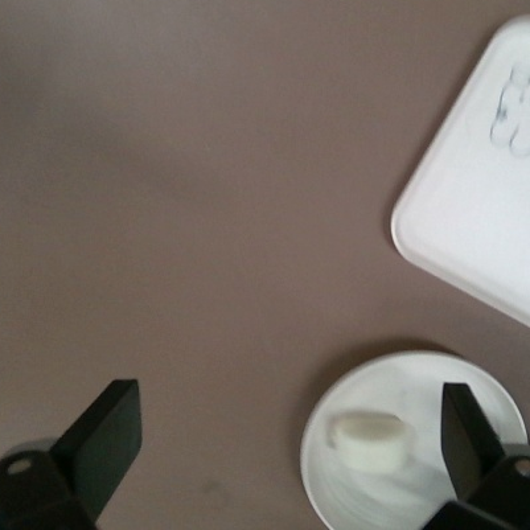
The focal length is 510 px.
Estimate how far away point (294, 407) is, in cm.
46.5
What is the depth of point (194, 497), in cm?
47.6
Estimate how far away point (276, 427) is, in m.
0.47
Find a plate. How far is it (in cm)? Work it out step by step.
Location: (402, 383)
Edge pixels: (313, 506), (482, 371)
Size in the image = √((482 - 313)² + (506 - 371)²) = 216 px
Physical size ≈ 19.7 cm
Depth = focal length × physical size / size in the image = 510 × 19.7 / 216 = 46.5 cm
